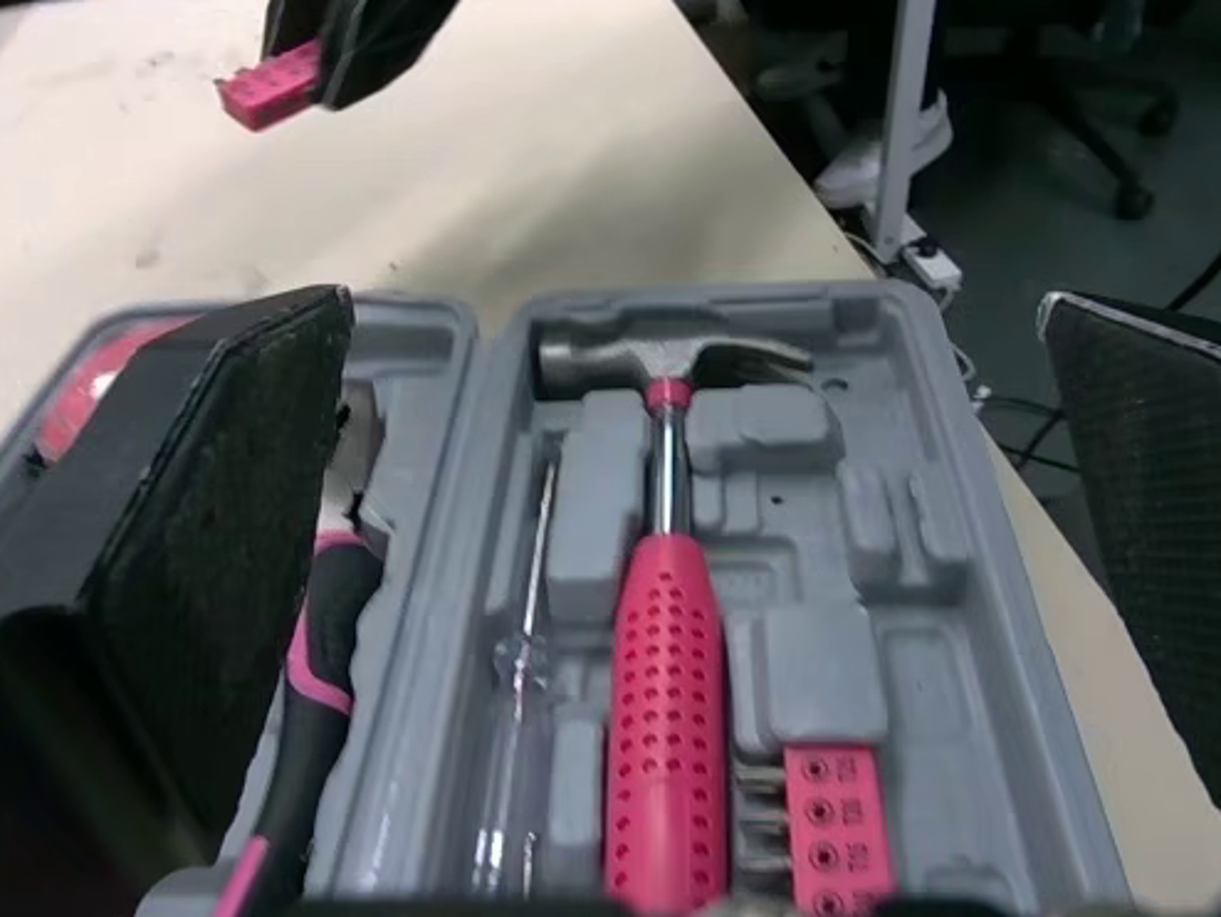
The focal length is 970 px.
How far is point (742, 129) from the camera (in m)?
0.399
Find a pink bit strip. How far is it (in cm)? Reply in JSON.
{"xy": [824, 804], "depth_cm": 16.3}
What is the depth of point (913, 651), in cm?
20.2
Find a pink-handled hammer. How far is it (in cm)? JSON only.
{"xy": [671, 668], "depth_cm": 18.3}
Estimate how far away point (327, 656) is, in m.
0.189
